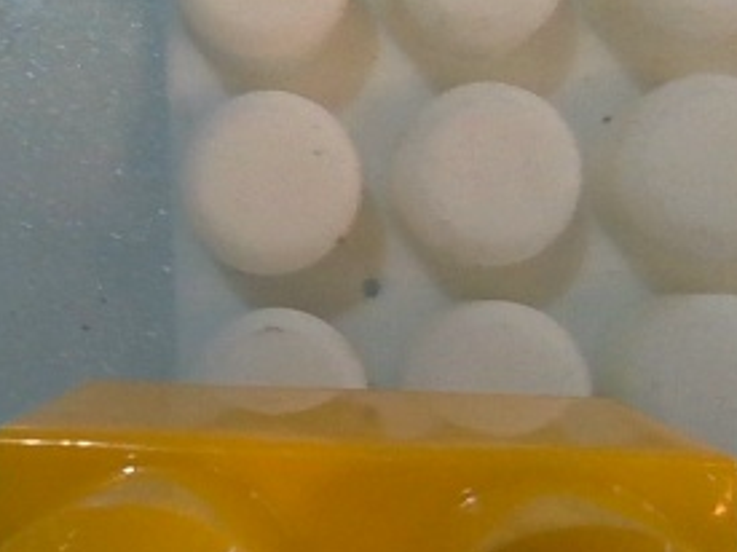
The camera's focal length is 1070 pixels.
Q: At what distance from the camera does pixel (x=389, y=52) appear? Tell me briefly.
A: From the lens, pixel (x=389, y=52) is about 16.5 centimeters away.
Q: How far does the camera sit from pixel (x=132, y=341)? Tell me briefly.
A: The camera is separated from pixel (x=132, y=341) by 17.4 centimeters.
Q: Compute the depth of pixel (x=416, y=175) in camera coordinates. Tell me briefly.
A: The distance from the camera to pixel (x=416, y=175) is 15.5 centimeters.
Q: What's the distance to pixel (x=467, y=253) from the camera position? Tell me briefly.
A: The picture puts pixel (x=467, y=253) at a depth of 15.5 centimeters.
